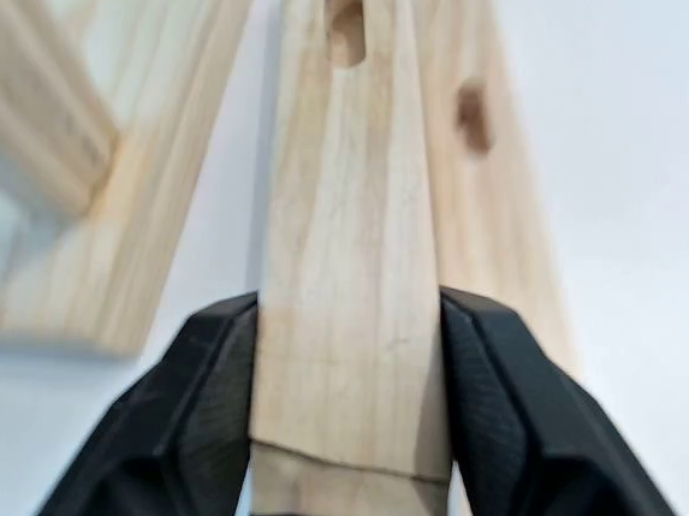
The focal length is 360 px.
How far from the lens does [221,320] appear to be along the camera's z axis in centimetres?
7.2

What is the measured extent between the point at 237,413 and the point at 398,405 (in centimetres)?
3.3

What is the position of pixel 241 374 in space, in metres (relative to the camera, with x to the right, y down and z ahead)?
(-0.021, 0.024, 0.072)

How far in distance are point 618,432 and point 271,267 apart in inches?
2.93

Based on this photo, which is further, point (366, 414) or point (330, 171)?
point (330, 171)

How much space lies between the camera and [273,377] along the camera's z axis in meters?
0.078

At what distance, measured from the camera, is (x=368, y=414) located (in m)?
0.074

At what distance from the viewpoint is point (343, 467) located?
7.0 cm

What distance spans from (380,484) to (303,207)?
0.220 ft

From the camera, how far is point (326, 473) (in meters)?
0.070

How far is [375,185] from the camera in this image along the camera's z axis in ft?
0.325

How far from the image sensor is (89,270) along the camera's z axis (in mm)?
108

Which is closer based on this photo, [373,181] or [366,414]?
[366,414]

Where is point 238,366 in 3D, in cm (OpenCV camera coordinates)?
(-2.1, 2.2, 7.1)

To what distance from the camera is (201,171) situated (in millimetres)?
152

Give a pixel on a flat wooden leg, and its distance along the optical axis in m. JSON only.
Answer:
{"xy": [350, 196], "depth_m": 0.098}

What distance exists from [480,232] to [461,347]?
60mm

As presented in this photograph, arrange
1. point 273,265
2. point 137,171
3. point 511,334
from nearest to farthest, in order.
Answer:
point 511,334 → point 273,265 → point 137,171
